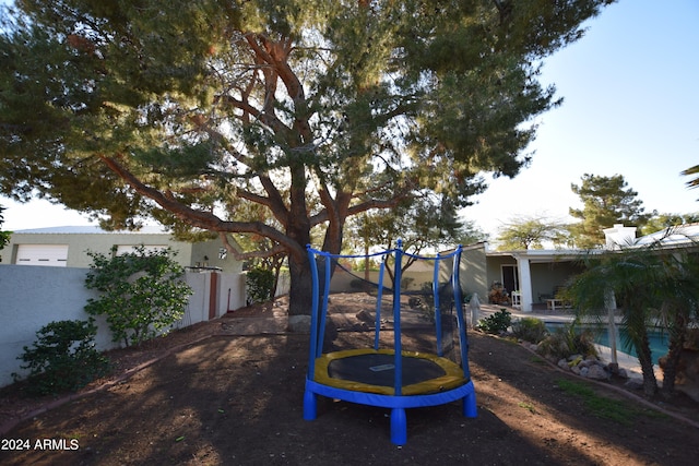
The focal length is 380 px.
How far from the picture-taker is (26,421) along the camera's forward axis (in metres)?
3.62

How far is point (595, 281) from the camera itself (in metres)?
4.70

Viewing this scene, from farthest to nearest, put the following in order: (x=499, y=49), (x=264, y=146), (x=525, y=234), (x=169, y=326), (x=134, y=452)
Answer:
1. (x=525, y=234)
2. (x=169, y=326)
3. (x=499, y=49)
4. (x=264, y=146)
5. (x=134, y=452)

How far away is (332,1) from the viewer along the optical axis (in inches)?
247

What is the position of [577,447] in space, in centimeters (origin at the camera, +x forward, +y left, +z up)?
(328, -198, -187)

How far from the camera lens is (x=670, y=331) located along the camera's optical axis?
4.49 metres

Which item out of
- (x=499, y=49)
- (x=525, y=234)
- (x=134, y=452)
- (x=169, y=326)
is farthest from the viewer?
(x=525, y=234)

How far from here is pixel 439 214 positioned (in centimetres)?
919

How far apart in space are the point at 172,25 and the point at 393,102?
11.5ft

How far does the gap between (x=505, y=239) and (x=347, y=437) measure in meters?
31.7

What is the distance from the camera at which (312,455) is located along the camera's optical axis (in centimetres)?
305

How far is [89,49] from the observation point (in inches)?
239

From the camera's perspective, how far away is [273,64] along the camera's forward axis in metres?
7.52

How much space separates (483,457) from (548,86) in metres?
6.38

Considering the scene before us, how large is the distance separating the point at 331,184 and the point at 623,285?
4.36 metres

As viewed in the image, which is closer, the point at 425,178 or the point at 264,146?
the point at 264,146

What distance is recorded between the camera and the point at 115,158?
21.8 ft

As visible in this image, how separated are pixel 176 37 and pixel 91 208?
5.20 meters

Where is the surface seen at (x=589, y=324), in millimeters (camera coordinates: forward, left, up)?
(4977, -3163, -1210)

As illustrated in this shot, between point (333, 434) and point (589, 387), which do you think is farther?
point (589, 387)

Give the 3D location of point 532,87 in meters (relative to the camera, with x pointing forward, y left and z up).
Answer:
(6.68, -3.24, 2.57)

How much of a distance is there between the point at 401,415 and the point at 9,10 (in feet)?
26.1
